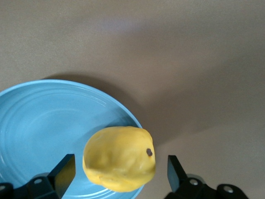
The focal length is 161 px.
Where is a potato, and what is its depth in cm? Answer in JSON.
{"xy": [119, 159], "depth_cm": 13.6}
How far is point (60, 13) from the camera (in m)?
0.153
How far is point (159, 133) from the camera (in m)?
0.201
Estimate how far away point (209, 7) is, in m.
0.155
